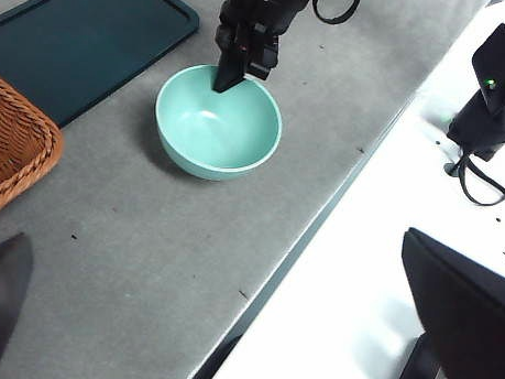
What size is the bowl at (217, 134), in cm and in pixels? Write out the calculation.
Physical span ≈ 12.2 cm
Opposite edges: (156, 103), (276, 146)
Span in the image = √((276 − 156)² + (146 − 103)²) = 127 px
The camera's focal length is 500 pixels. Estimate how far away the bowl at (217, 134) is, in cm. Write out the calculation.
Distance = focal length × physical span ÷ span in the image = 500 × 12.2 ÷ 127 = 48.0 cm
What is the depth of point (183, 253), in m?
0.451
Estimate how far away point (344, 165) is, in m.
0.541
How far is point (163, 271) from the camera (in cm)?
43.8
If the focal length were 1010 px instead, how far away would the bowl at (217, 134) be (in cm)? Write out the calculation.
Distance = focal length × physical span ÷ span in the image = 1010 × 12.2 ÷ 127 = 97.0 cm
